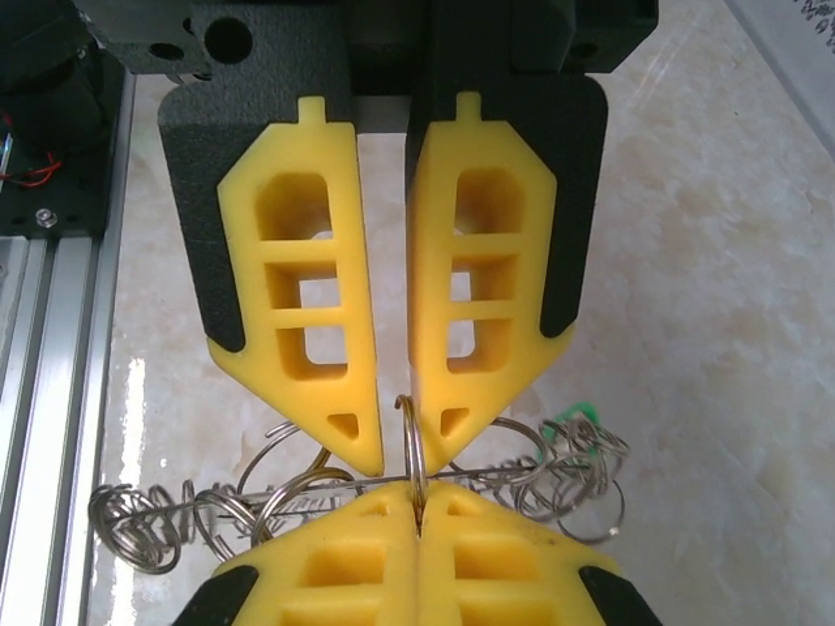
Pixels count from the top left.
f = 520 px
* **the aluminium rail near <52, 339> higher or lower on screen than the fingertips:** higher
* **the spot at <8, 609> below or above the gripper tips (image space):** below
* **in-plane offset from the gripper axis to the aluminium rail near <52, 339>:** left: 24.4 centimeters, then down: 8.8 centimeters
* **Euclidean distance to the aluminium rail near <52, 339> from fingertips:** 34.8 centimeters
